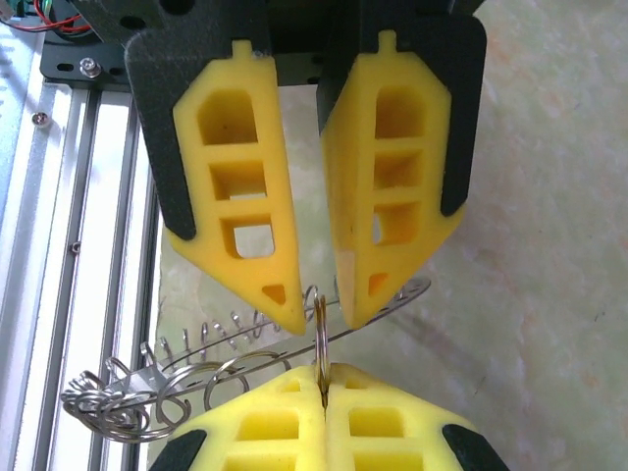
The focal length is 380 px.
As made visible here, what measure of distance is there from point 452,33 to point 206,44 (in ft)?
0.155

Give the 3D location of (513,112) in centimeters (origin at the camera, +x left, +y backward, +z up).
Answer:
(-17.5, -33.7, 11.0)

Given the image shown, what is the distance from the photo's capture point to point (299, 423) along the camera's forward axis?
67 mm

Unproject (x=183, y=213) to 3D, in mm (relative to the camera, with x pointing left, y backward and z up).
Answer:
(27, -78, 5)

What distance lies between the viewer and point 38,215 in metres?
0.253

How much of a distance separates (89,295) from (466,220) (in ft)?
0.908

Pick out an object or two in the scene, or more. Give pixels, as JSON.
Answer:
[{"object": "thin metal ring", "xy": [320, 345]}]

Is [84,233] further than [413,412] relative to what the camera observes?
Yes

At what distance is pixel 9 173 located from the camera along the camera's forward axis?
256 millimetres

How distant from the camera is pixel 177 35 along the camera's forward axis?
0.068 meters

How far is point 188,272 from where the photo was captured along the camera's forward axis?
10.14 inches

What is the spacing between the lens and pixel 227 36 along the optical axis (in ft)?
0.227

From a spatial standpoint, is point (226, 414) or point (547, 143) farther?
point (547, 143)

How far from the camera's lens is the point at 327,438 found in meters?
0.061

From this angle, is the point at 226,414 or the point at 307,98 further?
the point at 307,98

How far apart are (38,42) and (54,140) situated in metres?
0.082

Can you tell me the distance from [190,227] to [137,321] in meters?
0.200

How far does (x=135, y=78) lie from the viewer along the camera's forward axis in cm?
6.9
